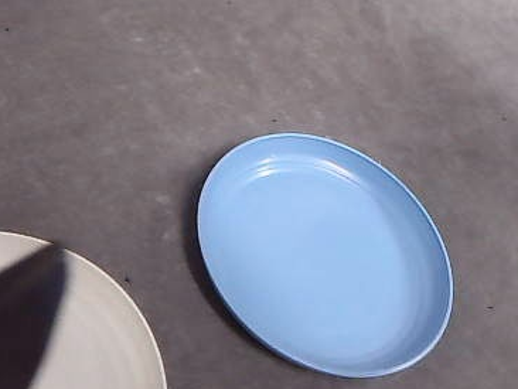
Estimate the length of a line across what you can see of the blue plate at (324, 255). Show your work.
Actual span ≈ 19.9 cm
Edge pixels: (224, 155), (423, 355)
Span in the image = √((423 − 224)² + (355 − 155)²) = 282 px
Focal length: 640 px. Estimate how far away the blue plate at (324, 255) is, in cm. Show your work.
Distance from the camera = focal length × actual span / span in the image = 640 × 19.9 / 282 = 45.2 cm
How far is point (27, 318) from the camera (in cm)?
10.8
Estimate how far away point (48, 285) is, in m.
0.115
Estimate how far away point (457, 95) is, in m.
0.726
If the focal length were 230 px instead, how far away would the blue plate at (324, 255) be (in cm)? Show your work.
Distance from the camera = focal length × actual span / span in the image = 230 × 19.9 / 282 = 16.2 cm
